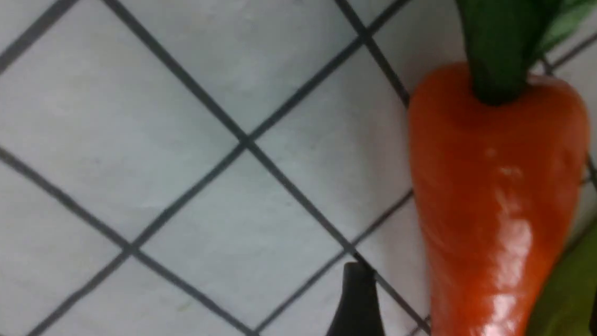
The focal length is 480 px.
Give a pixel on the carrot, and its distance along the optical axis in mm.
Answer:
[496, 203], 119 mm

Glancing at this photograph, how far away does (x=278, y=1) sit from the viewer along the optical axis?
0.12 meters

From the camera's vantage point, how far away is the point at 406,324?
0.18m

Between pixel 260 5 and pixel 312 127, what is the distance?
35mm

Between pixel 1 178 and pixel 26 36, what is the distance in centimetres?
3.3

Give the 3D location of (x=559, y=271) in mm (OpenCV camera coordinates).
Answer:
(109, 44, 198)

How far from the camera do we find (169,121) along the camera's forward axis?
0.387ft

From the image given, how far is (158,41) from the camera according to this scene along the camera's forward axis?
110 mm

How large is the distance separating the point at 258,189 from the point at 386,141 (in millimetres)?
41

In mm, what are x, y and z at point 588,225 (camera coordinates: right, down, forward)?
(119, 24, 195)

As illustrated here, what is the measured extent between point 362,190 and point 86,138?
79 mm

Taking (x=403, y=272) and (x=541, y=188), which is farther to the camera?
(x=403, y=272)

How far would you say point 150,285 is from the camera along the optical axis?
135mm

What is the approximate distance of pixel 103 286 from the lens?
13.0 cm

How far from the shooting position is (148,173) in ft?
0.40

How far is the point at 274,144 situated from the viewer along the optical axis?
0.428ft

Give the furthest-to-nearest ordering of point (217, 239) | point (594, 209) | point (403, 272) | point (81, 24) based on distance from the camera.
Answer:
point (594, 209)
point (403, 272)
point (217, 239)
point (81, 24)

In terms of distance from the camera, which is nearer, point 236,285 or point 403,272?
point 236,285
